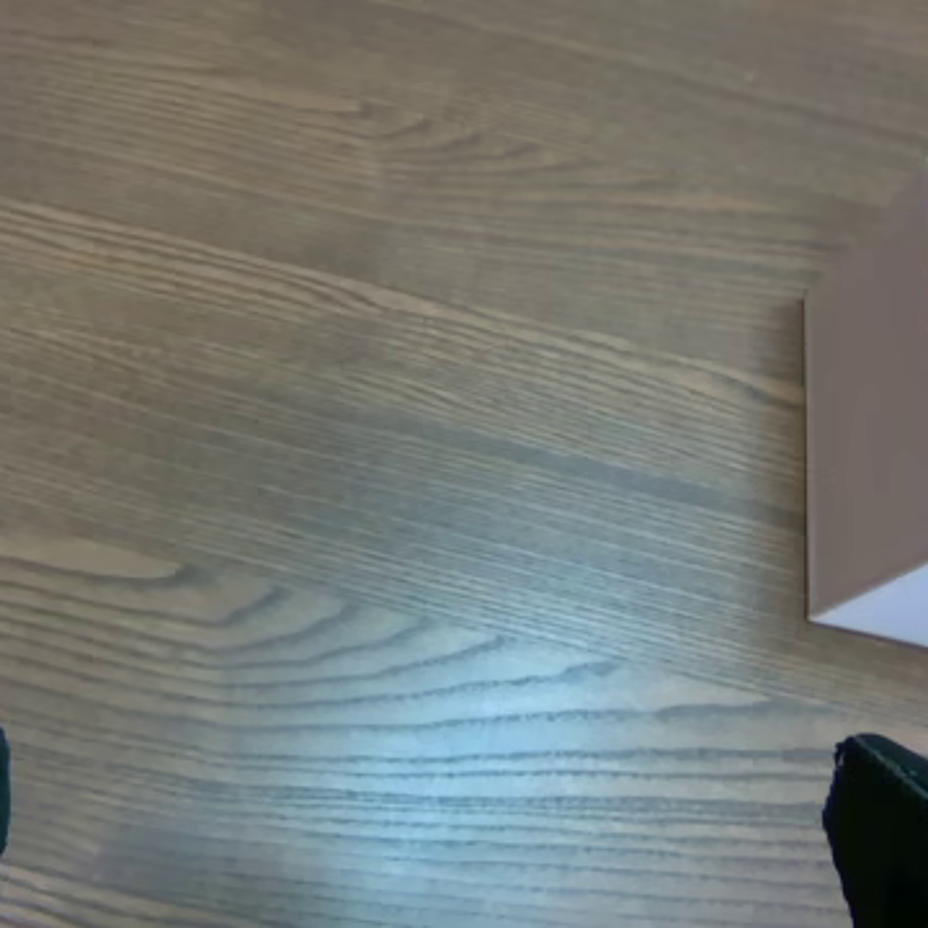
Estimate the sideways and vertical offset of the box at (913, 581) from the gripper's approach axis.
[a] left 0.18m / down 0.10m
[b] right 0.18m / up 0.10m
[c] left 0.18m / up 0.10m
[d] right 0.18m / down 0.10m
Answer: d
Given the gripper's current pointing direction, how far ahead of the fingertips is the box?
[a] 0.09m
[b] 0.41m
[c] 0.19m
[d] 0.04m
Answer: c
